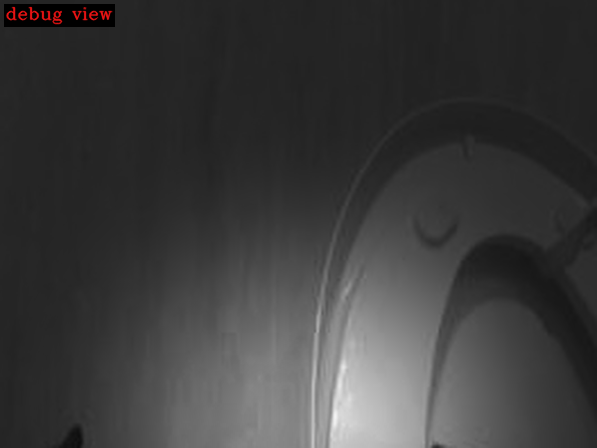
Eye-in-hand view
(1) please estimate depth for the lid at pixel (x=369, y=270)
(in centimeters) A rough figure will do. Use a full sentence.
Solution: The camera is separated from the lid at pixel (x=369, y=270) by 62 centimetres.
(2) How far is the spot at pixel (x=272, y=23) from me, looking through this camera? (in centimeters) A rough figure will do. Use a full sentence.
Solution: From the look of it, the spot at pixel (x=272, y=23) is 92 centimetres from the camera.
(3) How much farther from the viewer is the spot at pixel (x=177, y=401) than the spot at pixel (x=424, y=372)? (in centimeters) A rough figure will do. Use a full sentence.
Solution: From the camera, the spot at pixel (x=177, y=401) is more distant than the spot at pixel (x=424, y=372) by 26 centimetres.
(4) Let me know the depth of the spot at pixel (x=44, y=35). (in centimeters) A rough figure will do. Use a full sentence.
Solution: The spot at pixel (x=44, y=35) lies at roughly 86 centimetres from the camera.
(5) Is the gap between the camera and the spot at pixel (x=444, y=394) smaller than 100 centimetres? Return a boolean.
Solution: true
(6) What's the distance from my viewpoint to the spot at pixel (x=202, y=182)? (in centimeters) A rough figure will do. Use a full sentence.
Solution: The distance from the camera to the spot at pixel (x=202, y=182) is 89 centimetres.
